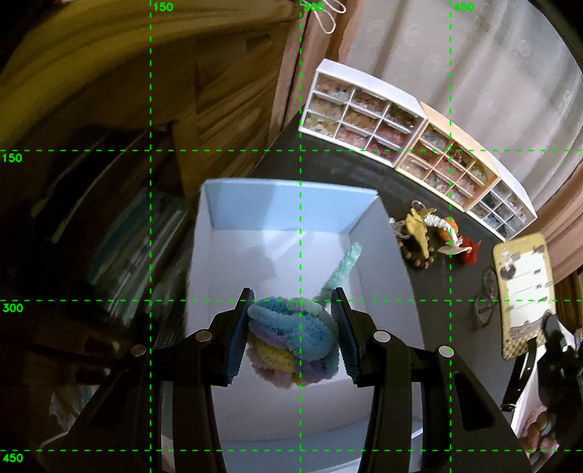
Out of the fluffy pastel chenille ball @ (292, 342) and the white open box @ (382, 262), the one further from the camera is the white open box.
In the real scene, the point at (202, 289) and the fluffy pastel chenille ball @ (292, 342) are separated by 115 millimetres, point to point.
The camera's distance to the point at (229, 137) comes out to 405 millimetres.
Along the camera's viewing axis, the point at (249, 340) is 93 millimetres out.
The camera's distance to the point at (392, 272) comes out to 179 millimetres.
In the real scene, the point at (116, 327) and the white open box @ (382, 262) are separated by 382 millimetres, point to point.
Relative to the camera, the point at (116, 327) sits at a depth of 252 millimetres.
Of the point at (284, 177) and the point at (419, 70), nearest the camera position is the point at (284, 177).
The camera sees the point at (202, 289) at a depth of 169 millimetres.
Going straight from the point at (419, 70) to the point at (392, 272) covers 790 millimetres.
